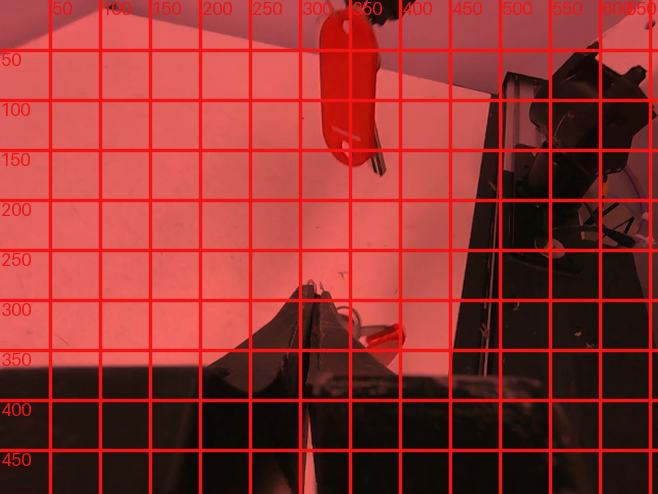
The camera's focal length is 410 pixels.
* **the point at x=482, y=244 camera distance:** 40.5 cm
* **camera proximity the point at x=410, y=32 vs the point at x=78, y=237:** the point at x=78, y=237
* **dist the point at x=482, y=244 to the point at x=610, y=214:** 16.7 cm
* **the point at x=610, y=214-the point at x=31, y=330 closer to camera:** the point at x=31, y=330
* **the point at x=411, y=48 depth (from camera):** 65.9 cm
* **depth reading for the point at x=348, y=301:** 34.6 cm
